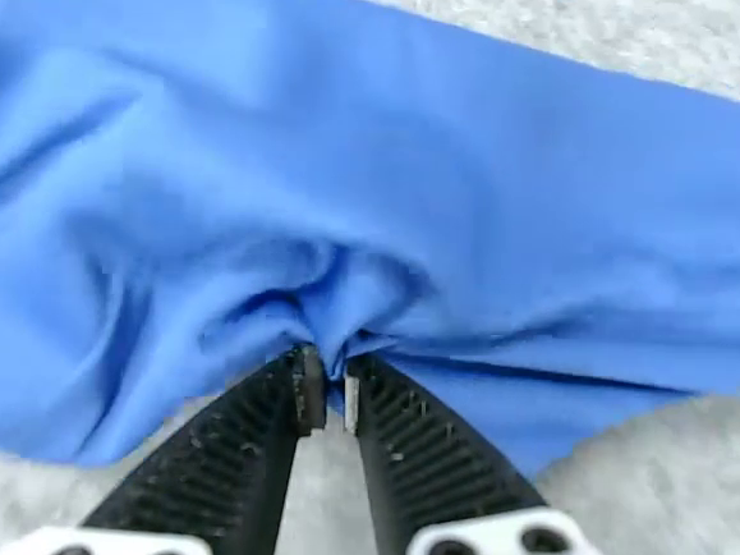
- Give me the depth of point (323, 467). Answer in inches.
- Point (323, 467) sits about 6.3 in away.
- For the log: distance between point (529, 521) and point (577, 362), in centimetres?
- Best guess: 8.0 cm.
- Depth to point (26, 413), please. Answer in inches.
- It's about 5.3 in away.
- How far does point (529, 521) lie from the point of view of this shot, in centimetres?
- Point (529, 521) sits about 7.7 cm away.
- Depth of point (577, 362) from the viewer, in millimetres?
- The camera is 150 mm from point (577, 362).
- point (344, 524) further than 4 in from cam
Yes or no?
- Yes
